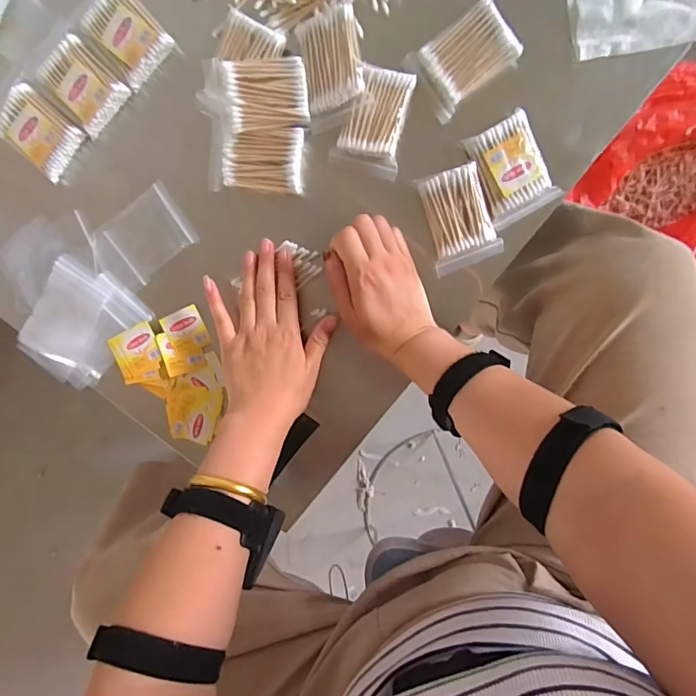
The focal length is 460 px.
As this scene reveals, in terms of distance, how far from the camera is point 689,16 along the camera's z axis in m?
0.413

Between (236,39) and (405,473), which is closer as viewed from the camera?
(236,39)

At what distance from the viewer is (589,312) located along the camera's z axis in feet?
1.294

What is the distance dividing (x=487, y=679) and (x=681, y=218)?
87.6 cm

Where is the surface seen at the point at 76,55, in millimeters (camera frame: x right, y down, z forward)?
(-251, -270, 423)

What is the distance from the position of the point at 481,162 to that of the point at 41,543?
46.07 inches

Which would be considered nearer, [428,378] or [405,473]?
[428,378]

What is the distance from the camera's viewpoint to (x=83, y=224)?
0.462m

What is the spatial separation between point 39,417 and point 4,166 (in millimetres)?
633

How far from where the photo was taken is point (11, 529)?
104.7 cm

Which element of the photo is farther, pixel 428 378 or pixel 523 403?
pixel 428 378

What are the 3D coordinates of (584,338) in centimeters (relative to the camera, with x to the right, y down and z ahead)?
(19.9, -0.8, 39.7)

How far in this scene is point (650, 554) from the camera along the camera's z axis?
228mm

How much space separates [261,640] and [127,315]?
0.365 metres

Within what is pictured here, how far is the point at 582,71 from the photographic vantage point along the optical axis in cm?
42.6

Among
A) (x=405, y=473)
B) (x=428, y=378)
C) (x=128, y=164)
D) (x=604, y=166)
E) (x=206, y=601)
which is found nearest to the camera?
(x=206, y=601)

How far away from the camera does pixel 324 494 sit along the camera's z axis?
95.6 cm

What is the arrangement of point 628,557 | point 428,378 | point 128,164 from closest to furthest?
point 628,557 → point 428,378 → point 128,164

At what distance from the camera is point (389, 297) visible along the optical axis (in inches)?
16.30

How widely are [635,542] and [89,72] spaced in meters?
0.556

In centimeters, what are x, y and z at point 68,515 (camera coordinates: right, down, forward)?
(-63.2, 37.8, 101.5)

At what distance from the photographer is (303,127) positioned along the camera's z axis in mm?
431

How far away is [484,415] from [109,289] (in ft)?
1.254
